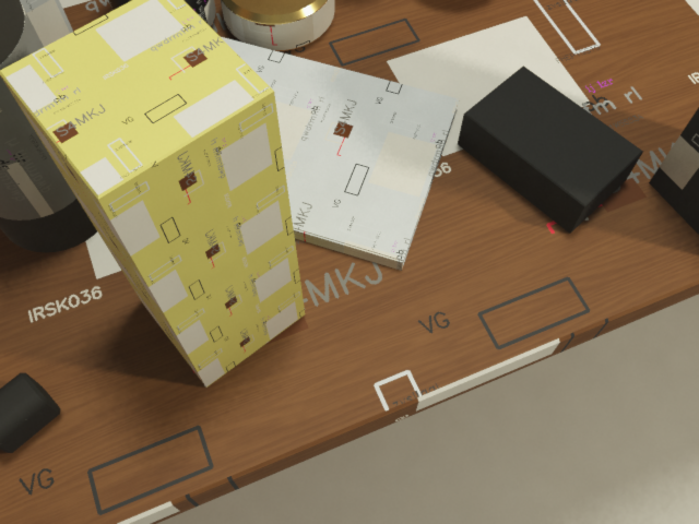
Depth to the box at column 174, row 173, please. -> about 0.252 meters
Need the closer of the spot at pixel column 583, row 124 and the spot at pixel column 364, row 472 to the camera. -> the spot at pixel column 583, row 124
Which lies at the greater depth: the spot at pixel column 276, row 333 or the spot at pixel column 636, row 28? -> the spot at pixel column 636, row 28
Is the spot at pixel column 388, row 150 at less than 0.23 meters from the camera? True or false? -> false
